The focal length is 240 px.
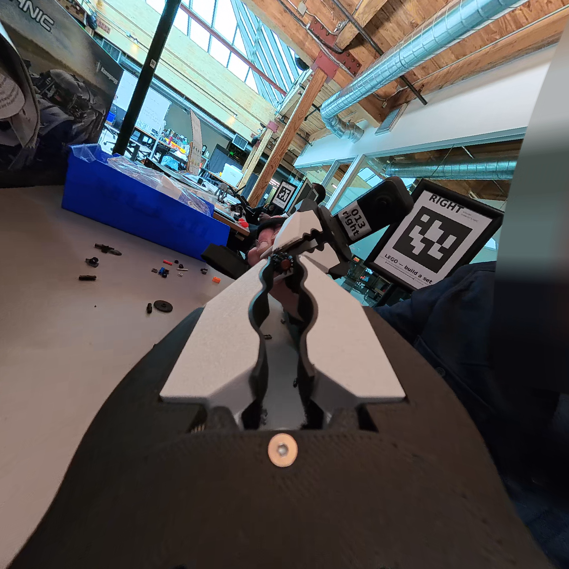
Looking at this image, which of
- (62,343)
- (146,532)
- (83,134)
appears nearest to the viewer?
(146,532)

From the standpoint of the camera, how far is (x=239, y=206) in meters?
2.112

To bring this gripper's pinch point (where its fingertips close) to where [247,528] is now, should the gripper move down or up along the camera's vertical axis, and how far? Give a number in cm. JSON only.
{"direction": "down", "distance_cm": 5.6}

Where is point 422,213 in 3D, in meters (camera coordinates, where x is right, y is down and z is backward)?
(0.425, -0.218, -0.737)

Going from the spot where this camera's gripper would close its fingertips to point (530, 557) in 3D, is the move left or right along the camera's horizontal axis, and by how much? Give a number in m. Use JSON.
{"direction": "right", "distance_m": 0.041}

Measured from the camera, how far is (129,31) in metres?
4.791

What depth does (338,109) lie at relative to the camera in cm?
364.1

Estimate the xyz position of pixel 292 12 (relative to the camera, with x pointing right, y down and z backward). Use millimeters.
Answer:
(102, -3543, -3104)

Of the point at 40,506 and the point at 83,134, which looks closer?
the point at 40,506

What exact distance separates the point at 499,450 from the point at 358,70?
15.947 feet

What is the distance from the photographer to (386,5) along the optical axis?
9.011ft

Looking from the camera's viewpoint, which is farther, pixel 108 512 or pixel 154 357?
pixel 154 357

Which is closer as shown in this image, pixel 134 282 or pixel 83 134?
pixel 134 282

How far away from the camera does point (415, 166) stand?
148.00 inches

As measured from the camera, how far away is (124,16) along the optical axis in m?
4.616

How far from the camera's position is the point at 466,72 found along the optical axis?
269.3cm

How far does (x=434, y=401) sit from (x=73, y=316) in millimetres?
299

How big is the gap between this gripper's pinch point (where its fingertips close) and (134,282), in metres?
0.279

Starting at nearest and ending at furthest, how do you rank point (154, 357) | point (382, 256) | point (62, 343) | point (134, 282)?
1. point (154, 357)
2. point (62, 343)
3. point (134, 282)
4. point (382, 256)

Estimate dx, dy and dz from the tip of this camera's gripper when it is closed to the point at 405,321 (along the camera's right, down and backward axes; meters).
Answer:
(0.223, 0.084, -0.289)

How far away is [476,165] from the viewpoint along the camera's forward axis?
293.8 centimetres

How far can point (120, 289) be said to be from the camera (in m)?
0.305

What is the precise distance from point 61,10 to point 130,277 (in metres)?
0.365

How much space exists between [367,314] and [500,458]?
0.330m

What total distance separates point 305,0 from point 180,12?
334.6 cm

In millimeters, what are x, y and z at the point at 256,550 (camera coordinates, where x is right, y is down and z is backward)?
(-4, 42, -38)

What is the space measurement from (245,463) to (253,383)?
2.4 cm
